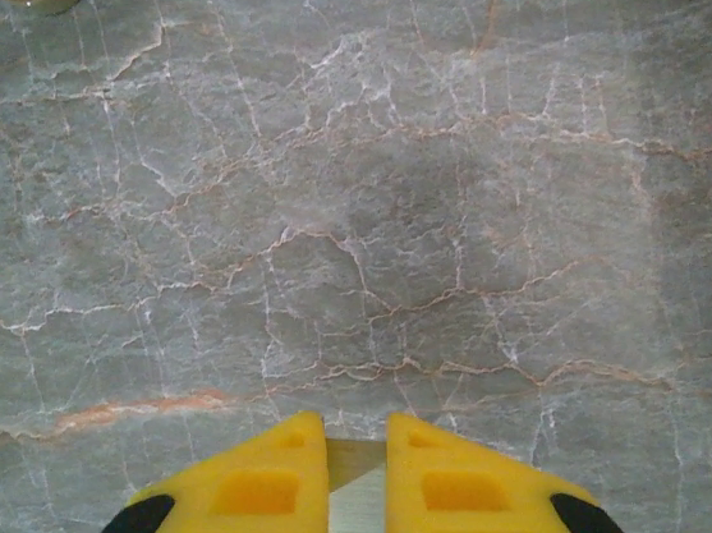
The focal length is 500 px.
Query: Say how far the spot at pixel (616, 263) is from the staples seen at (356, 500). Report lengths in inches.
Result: 3.1 inches
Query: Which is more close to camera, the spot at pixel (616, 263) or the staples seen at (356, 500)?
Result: The staples seen at (356, 500)
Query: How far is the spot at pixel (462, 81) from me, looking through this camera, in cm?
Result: 11.5 centimeters
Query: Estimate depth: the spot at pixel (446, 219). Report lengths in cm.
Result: 12.0 centimeters
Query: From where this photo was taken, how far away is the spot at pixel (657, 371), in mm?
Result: 120 millimeters
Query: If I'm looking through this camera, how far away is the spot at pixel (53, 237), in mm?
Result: 134 millimeters
